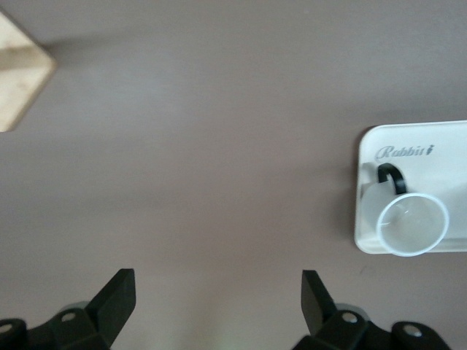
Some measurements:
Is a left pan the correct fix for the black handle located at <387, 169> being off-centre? no
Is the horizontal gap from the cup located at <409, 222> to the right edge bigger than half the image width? no
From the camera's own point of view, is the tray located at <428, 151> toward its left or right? right
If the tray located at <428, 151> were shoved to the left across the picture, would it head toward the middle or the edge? the middle
